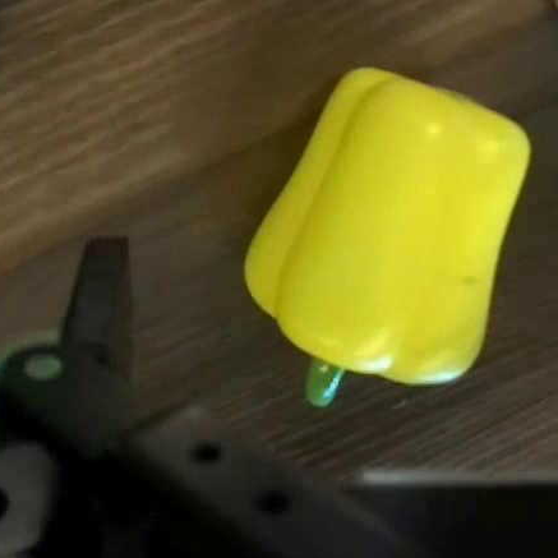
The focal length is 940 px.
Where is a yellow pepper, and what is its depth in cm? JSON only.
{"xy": [369, 267], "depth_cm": 17.4}
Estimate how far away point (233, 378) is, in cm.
22.8
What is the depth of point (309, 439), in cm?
24.1
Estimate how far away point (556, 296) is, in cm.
24.1
